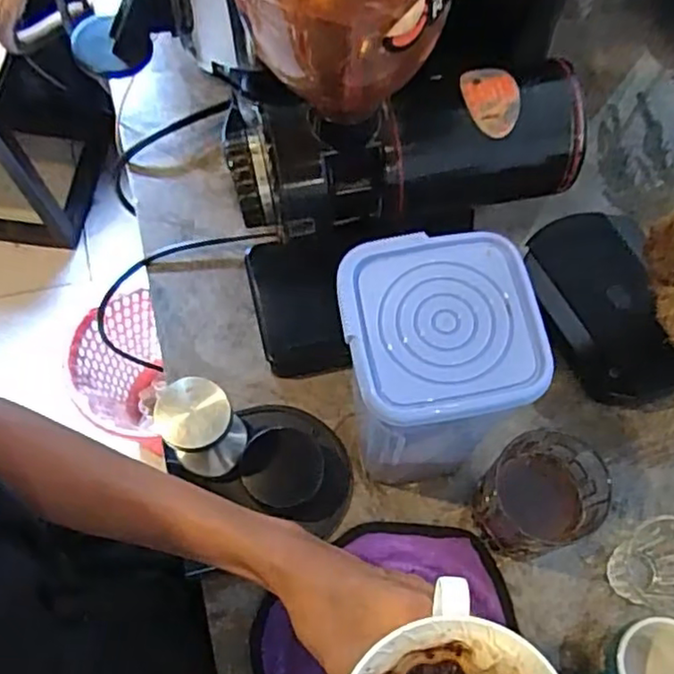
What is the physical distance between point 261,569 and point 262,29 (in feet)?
0.920

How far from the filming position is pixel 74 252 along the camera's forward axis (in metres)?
1.681

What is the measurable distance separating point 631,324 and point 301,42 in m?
0.390

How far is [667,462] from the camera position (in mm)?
511

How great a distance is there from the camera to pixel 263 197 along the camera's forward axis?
1.339 feet

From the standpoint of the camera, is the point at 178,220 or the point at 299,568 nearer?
the point at 299,568

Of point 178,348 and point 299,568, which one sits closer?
point 299,568

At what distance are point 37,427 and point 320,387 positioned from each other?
0.224 m

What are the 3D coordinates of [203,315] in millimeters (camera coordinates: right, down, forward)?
(-114, -14, 568)

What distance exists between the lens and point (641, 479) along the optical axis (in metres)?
0.505

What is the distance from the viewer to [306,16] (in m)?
0.279

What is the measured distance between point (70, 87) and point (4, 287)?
0.501 metres

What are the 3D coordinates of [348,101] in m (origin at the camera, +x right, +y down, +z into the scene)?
(0.007, -0.112, 0.334)

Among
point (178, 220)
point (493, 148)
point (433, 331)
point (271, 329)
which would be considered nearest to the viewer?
point (433, 331)

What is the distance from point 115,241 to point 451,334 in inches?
57.83

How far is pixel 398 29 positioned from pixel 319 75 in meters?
0.050

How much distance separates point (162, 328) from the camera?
56.9 centimetres

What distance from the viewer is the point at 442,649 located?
0.305 meters

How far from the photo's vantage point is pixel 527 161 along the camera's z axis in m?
0.417

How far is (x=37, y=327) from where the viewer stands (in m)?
1.658

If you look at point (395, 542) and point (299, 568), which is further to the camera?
point (395, 542)

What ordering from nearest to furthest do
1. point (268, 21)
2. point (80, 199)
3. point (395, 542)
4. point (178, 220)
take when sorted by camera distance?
1. point (268, 21)
2. point (395, 542)
3. point (178, 220)
4. point (80, 199)

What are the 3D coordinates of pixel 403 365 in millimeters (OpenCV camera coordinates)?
(36, 17, 346)
